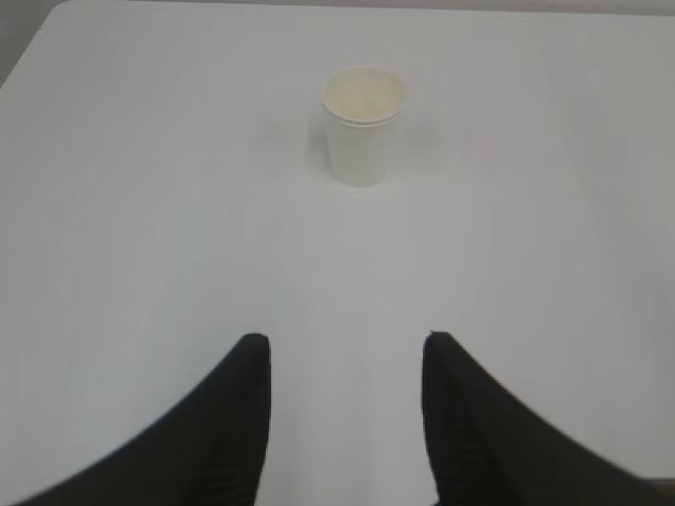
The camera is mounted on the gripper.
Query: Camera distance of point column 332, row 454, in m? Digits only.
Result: 0.331
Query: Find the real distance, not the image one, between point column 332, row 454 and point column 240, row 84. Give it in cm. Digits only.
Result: 39.1
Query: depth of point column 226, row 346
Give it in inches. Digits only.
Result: 14.7
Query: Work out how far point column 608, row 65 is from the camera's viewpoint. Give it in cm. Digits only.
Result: 59.0
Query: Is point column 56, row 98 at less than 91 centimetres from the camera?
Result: yes
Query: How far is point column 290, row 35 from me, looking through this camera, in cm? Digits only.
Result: 61.7
